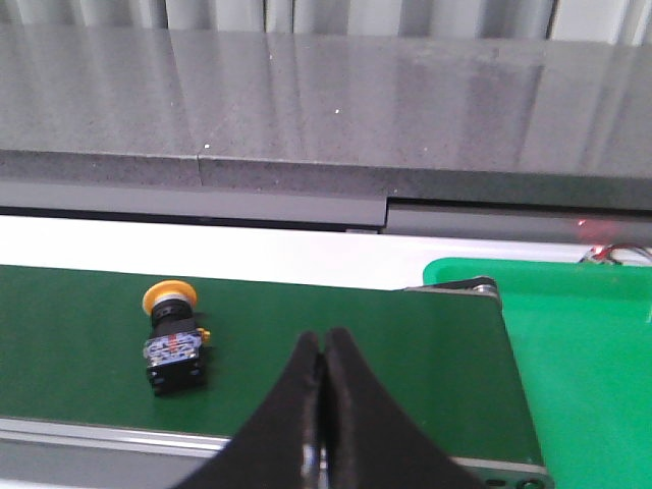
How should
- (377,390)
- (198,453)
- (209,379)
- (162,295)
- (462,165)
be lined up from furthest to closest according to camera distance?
(462,165)
(162,295)
(209,379)
(198,453)
(377,390)

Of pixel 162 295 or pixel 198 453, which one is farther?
pixel 162 295

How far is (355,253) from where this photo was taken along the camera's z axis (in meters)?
0.58

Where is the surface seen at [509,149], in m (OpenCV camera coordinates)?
(0.225, -0.100, 0.605)

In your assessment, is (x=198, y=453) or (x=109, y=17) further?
(x=109, y=17)

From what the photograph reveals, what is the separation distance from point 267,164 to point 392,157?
14.6cm

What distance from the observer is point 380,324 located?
1.273 feet

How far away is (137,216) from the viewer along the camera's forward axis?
644mm

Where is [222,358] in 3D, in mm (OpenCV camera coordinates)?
(-71, 89, 359)

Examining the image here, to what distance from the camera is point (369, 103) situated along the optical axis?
733mm

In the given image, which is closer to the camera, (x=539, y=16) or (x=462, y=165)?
(x=462, y=165)

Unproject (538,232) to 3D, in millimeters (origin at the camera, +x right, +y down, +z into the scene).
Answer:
(258, 0, 604)

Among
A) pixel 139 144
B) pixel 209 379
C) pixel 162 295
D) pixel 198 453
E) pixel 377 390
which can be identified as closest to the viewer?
pixel 377 390

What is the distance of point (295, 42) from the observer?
101.0cm

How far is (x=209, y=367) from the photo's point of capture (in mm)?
352

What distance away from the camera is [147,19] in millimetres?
1086

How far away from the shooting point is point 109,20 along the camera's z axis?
109.6 cm

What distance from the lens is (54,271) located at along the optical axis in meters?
0.44

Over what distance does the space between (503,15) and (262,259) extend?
31.40 inches

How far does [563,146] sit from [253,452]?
0.64m

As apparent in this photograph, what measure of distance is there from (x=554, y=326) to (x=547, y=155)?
0.697 feet

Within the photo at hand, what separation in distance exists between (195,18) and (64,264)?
0.72 meters

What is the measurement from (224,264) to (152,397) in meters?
0.24
